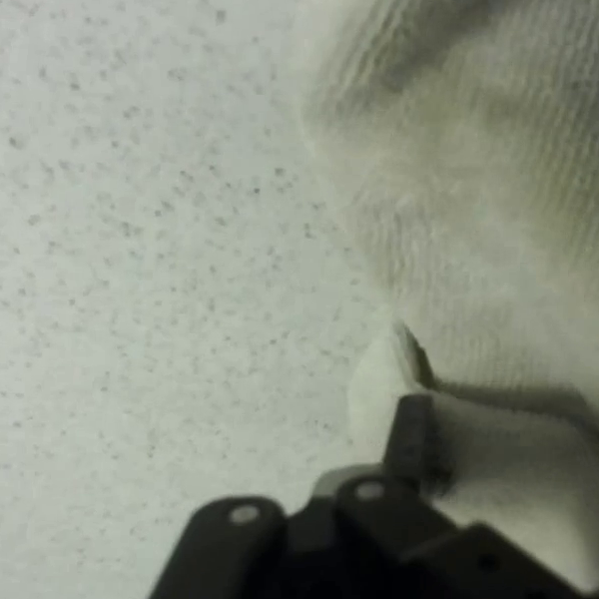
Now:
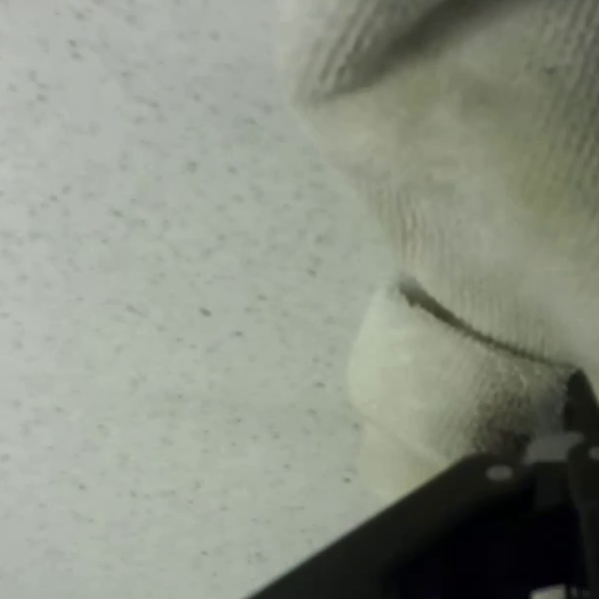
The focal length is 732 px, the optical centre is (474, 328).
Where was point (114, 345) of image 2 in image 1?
[305, 454]
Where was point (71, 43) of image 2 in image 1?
[307, 225]
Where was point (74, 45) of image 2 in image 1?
[309, 226]
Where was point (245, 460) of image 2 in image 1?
hidden
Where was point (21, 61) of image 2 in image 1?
[263, 238]
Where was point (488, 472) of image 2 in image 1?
on the gripper
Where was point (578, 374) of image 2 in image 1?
moved
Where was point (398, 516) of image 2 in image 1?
on the gripper
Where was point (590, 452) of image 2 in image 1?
on the gripper
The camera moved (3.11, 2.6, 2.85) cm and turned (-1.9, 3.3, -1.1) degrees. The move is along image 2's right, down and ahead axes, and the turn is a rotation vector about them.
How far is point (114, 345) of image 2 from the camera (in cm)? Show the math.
Same point in image 1: (305, 454)
Lens distortion: small
Corrected for the turn = (305, 454) rotated by (1.9, -3.3, 1.1) degrees = (259, 427)
Shift in x = 259 - 114 = 145 px
Pixels from centre = 259 - 474 = -215 px
Depth = (focal length * move right - pixels from centre * move ahead) / shift = (732 * 3.11 - (-215) * 2.85) / 145 = (2276.52 - (-612.75)) / 145 = 2889.27 / 145 = 19.9 cm
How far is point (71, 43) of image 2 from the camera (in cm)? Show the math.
Same point in image 1: (307, 225)
Lens distortion: small
Corrected for the turn = (307, 225) rotated by (1.9, -3.3, 1.1) degrees = (263, 195)
Shift in x = 263 - 71 = 192 px
Pixels from centre = 263 - 474 = -211 px
Depth = (focal length * move right - pixels from centre * move ahead) / shift = (732 * 3.11 - (-211) * 2.85) / 192 = (2276.52 - (-601.35)) / 192 = 2877.87 / 192 = 15.0 cm
